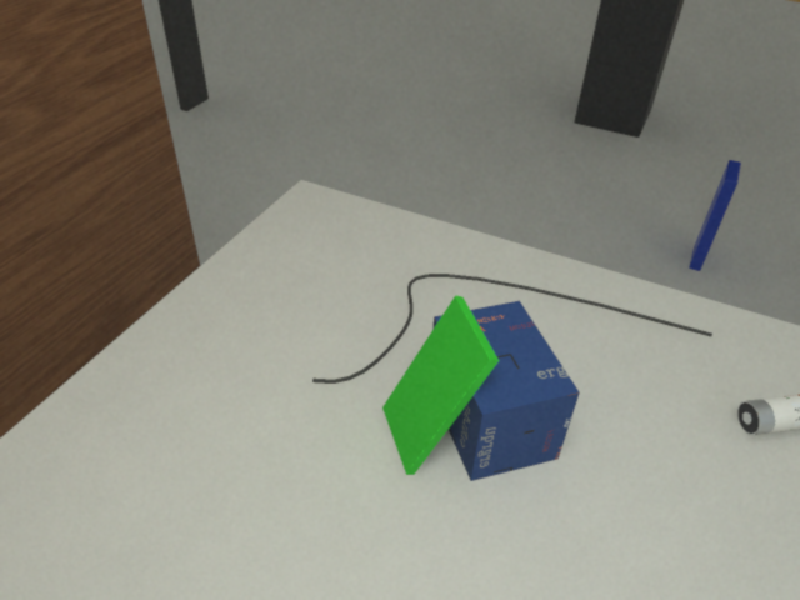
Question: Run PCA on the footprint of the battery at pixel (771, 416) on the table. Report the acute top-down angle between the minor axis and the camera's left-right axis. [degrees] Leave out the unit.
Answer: 79

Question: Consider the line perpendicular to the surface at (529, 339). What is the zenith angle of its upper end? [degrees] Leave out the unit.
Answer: 0

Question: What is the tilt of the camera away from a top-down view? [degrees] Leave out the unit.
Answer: 49

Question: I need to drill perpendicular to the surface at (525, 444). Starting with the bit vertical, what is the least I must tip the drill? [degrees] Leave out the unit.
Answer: 90

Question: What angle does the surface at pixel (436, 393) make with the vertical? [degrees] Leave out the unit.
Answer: 26

